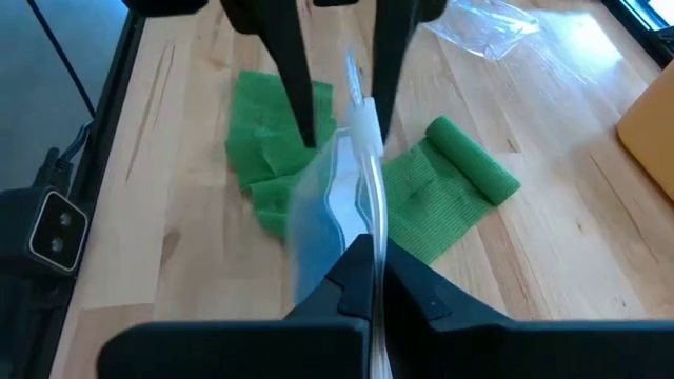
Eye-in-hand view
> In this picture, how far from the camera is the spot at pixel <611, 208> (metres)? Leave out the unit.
0.345
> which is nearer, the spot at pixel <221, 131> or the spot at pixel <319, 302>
spot at pixel <319, 302>
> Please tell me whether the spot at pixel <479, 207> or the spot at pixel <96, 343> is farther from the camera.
spot at pixel <479, 207>
